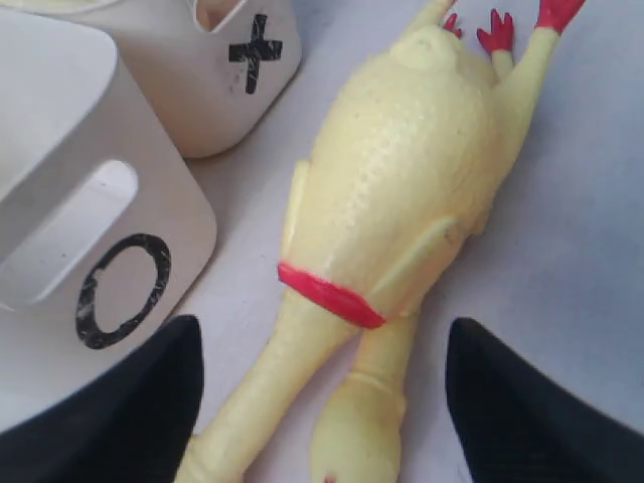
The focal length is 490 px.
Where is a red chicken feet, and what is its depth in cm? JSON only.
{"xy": [499, 39], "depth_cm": 37.7}
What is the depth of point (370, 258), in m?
0.201
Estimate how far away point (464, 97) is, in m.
0.196
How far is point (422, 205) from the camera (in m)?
0.199
